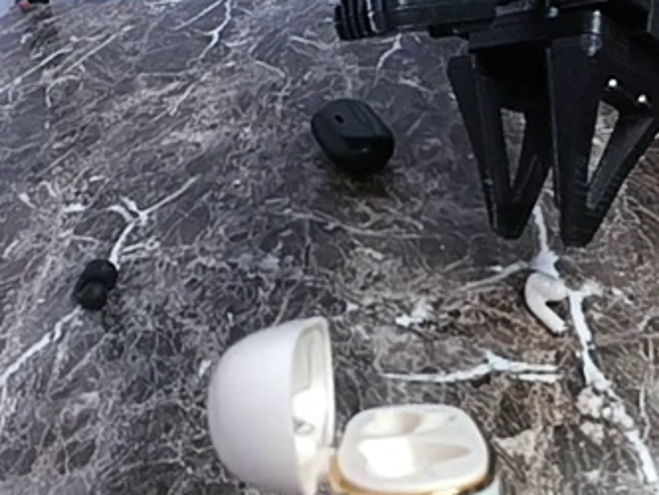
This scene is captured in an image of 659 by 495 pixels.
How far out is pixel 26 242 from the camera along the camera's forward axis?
1.202 ft

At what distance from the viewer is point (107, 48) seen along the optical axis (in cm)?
58.6

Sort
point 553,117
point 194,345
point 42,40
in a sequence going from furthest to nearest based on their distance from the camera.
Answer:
point 42,40
point 194,345
point 553,117

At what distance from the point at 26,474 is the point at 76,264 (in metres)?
0.130

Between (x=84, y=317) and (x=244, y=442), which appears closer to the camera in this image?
(x=244, y=442)

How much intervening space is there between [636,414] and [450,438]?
0.189 m

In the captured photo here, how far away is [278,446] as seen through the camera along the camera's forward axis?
81mm

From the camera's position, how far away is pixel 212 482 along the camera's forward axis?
24.0 cm

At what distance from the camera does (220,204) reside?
1.236ft

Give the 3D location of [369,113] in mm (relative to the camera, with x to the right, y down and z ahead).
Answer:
(23, -78, 392)

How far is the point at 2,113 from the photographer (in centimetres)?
50.3

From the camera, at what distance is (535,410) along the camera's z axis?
249 millimetres

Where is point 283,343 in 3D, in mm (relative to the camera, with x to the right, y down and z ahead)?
(-6, 12, 87)

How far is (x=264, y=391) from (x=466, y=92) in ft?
0.729

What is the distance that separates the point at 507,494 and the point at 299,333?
0.552 feet

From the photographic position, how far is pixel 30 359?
0.968ft

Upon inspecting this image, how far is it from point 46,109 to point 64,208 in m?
0.154

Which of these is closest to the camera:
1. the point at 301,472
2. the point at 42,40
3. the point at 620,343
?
the point at 301,472

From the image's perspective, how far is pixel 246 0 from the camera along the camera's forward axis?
0.646 metres

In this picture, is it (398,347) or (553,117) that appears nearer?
(553,117)

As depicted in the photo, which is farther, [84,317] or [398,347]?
[84,317]

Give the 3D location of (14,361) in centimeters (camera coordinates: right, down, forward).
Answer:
(-14.8, 5.5, 29.5)

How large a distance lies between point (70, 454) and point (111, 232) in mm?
144
